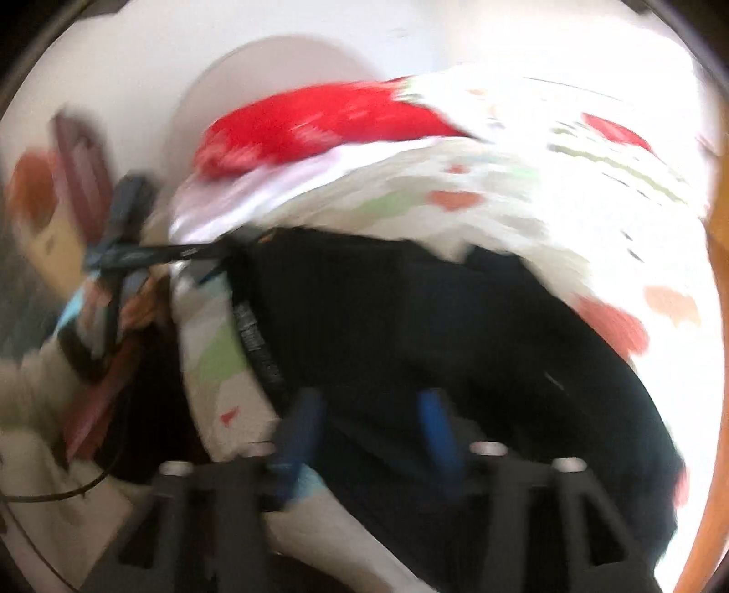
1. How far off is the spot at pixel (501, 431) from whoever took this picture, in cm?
15.2 centimeters
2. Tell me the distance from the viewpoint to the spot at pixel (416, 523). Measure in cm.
12.7 centimeters
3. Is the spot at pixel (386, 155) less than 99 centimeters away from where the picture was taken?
yep
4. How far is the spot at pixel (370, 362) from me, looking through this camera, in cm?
20.0 centimeters
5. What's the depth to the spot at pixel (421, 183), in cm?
44.7 centimeters
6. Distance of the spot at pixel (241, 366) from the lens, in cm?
25.0 centimeters
